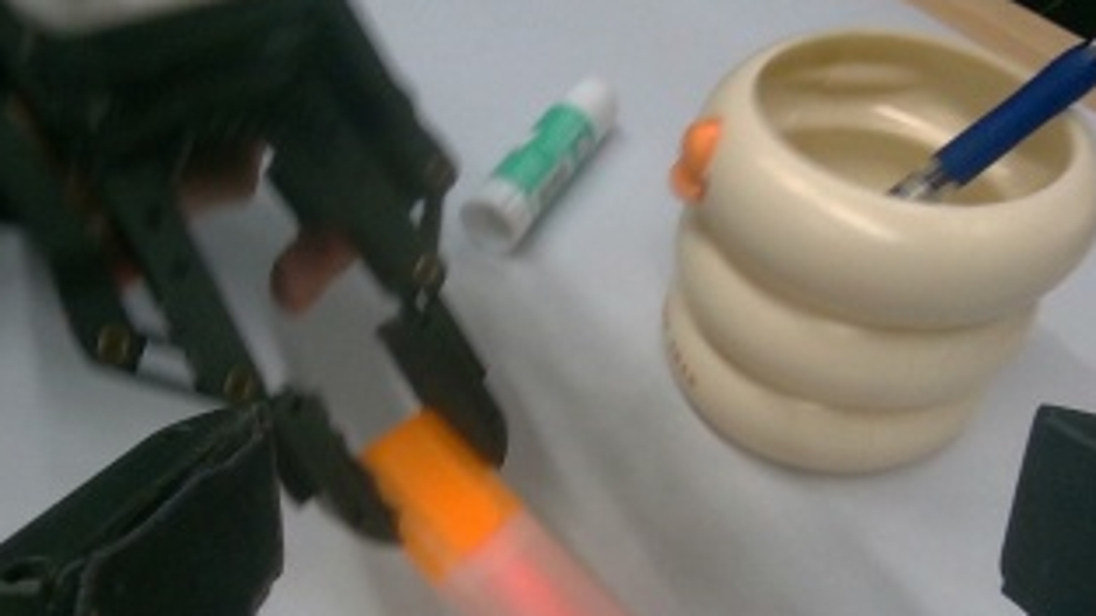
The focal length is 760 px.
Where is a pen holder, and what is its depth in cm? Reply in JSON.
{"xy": [856, 295], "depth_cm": 17.4}
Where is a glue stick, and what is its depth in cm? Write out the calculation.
Location: (533, 173)
Edge pixels: (523, 147), (565, 184)
Apparent size = sqrt((565 - 523)^2 + (184 - 147)^2) = 56 px
Real size ≈ 2.2 cm
Distance = focal length * real size / apparent size = 760 * 2.2 / 56 = 29.9 cm
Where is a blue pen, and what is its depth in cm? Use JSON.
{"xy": [1062, 85], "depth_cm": 17.9}
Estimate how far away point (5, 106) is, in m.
0.127
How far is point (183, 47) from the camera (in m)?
0.134
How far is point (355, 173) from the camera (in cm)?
16.2
